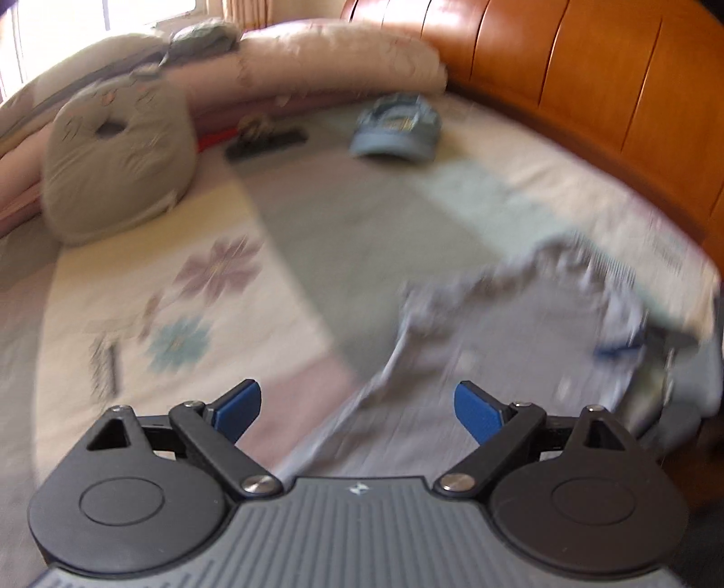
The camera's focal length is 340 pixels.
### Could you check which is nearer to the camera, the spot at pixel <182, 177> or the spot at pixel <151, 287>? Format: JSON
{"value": "spot at pixel <151, 287>"}

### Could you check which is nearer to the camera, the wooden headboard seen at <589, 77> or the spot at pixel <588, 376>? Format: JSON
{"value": "spot at pixel <588, 376>"}

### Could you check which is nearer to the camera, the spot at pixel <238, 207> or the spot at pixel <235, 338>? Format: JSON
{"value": "spot at pixel <235, 338>"}

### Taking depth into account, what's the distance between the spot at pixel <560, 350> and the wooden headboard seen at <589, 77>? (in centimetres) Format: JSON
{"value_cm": 71.6}

